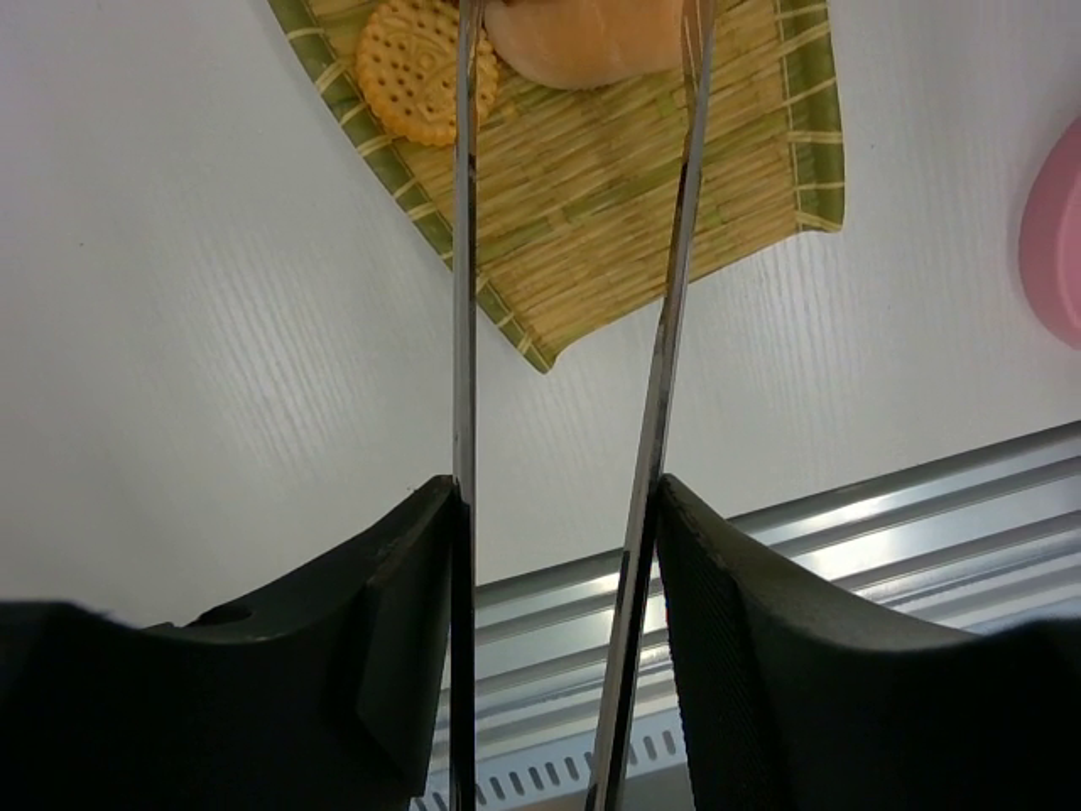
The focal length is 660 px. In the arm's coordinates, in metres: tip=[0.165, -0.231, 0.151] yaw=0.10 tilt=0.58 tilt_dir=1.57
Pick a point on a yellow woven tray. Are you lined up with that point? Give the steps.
Yellow woven tray: at (580, 168)
Where the gripper would land: (538, 372)
Error right in the image ≈ 0.017 m
Error up in the image ≈ 0.075 m
Image right, in the arm's axes = (cos(yaw), sin(yaw)) = (cos(0.10), sin(0.10)) = (0.995, 0.100)
Image up, in the arm's axes = (-sin(yaw), cos(yaw)) = (-0.100, 0.995)
Move = error right × image right + error up × image up = 0.017 × (0.995, 0.100) + 0.075 × (-0.100, 0.995) = (0.009, 0.076) m
New position = tip + move = (0.165, -0.231) + (0.009, 0.076) = (0.174, -0.155) m
Length of the move = √(0.009² + 0.076²) = 0.077 m
Lined up (within 0.02 m)? 0.077 ≥ 0.02, so no
